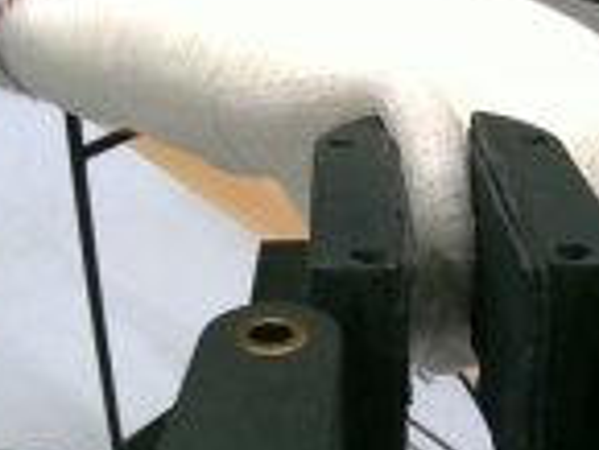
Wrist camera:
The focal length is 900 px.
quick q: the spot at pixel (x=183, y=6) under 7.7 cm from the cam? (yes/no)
No.
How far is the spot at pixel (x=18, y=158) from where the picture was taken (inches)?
23.2 in.
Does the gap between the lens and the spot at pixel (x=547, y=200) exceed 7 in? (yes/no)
No.
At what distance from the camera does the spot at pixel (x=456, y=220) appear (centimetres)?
9.5 cm.
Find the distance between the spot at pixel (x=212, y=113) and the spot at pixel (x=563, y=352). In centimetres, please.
6.1 cm.
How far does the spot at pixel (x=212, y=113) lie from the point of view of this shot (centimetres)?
11.9 cm.
